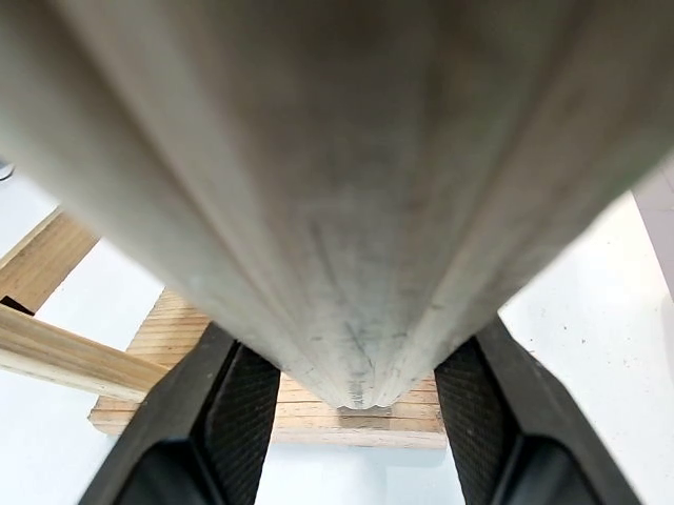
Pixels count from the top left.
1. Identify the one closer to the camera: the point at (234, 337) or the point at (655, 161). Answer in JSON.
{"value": "point at (655, 161)"}
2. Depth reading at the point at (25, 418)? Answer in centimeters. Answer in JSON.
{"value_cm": 24.6}
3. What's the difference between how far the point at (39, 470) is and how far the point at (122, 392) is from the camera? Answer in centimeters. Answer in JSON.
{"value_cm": 6.1}
